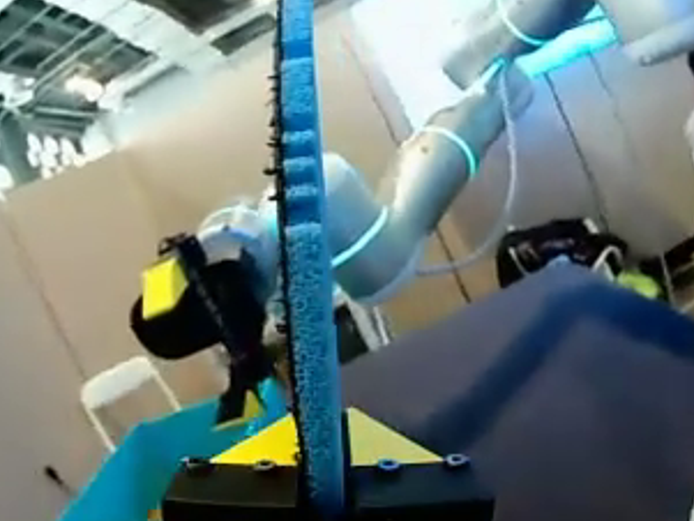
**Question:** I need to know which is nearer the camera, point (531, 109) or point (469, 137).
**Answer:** That would be point (469, 137).

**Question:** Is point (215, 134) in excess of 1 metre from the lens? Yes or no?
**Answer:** yes

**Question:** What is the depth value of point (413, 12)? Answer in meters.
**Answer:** 1.85 metres from the camera.

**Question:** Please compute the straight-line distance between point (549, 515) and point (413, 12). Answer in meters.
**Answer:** They're about 1.93 metres apart.

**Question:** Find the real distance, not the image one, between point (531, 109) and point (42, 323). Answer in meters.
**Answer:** Around 2.64 metres, point to point.

